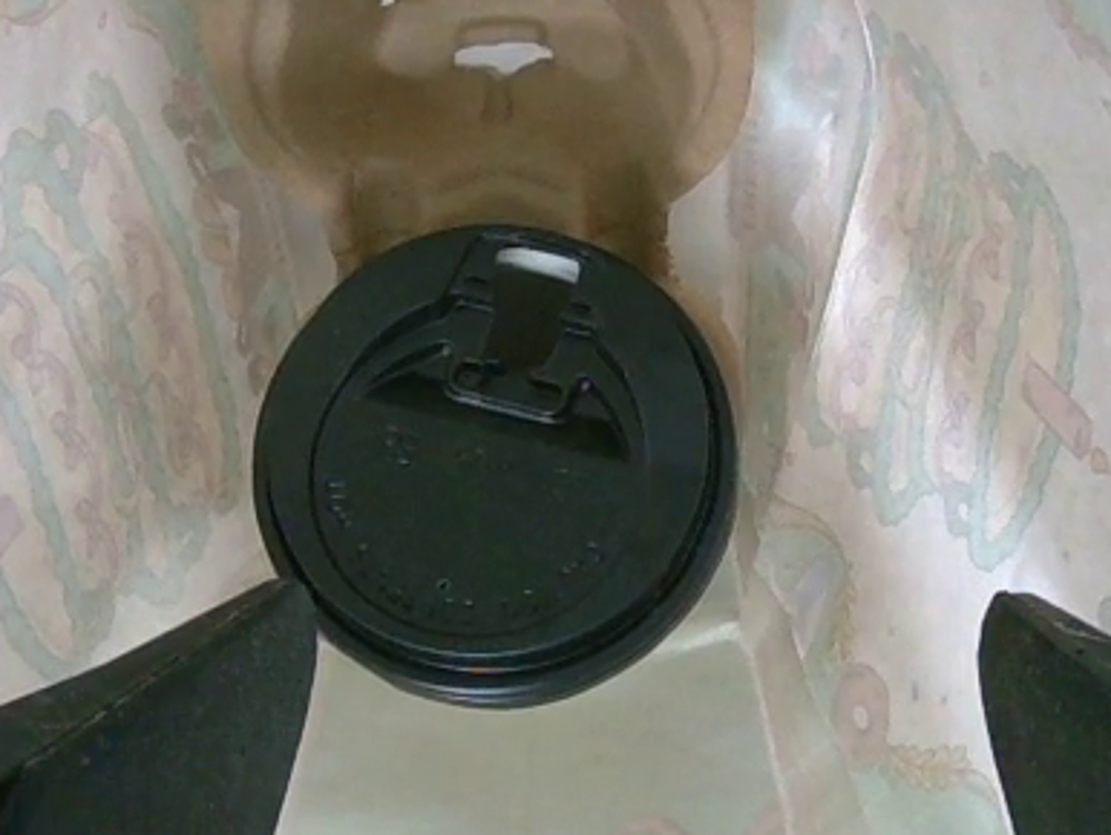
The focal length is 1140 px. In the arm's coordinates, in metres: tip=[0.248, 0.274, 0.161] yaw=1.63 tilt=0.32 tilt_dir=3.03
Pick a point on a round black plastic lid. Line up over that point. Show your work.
Round black plastic lid: pixel (493, 441)
Spot straight below the gripper: (627, 400)
Error right in the image: about -0.023 m
Error up in the image: about -0.008 m
Image right, in the arm's axes = (cos(yaw), sin(yaw)) = (cos(1.63), sin(1.63)) = (-0.059, 0.998)
Image up, in the arm's axes = (-sin(yaw), cos(yaw)) = (-0.998, -0.059)
Move = error right * image right + error up * image up = -0.023 * (-0.059, 0.998) + (-0.008) * (-0.998, -0.059) = (0.009, -0.022) m
Goal = tip + move = (0.248, 0.274) + (0.009, -0.022) = (0.257, 0.252) m
Length of the move = sqrt(0.009^2 + (-0.022)^2) = 0.024 m
Lined up before the move (within 0.02 m)? 0.024 >= 0.02, so no
